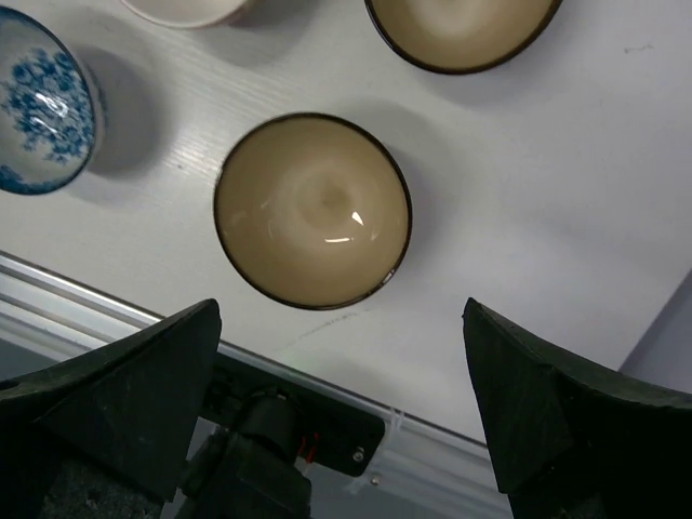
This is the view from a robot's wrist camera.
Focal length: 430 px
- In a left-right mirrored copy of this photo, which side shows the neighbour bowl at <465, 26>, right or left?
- left
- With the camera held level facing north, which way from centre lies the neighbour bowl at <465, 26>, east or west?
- east
